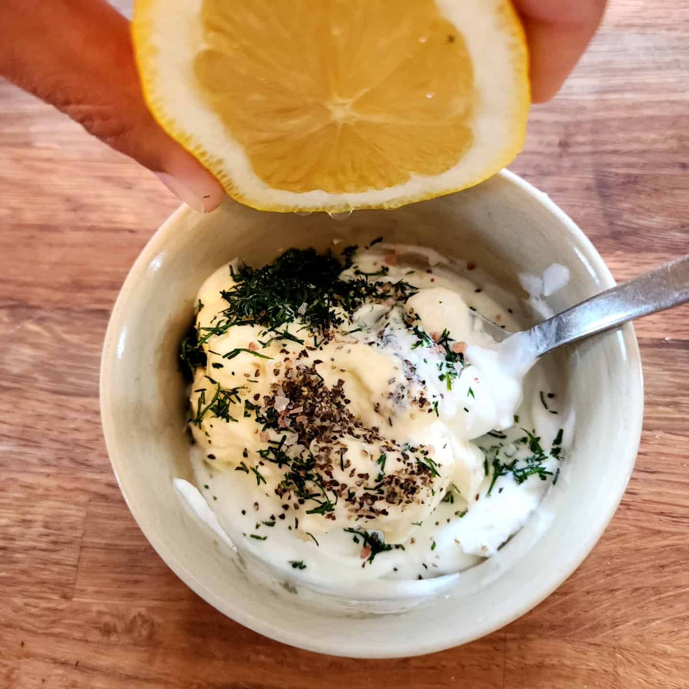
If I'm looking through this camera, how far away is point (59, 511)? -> 24.3 cm.
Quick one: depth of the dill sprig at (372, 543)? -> 22.1 cm.
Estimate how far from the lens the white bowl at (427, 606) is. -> 21.1 cm.
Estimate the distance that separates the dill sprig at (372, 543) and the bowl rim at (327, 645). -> 3.1 cm.
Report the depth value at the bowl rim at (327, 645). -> 19.7 cm.
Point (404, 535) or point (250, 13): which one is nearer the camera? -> Point (250, 13).
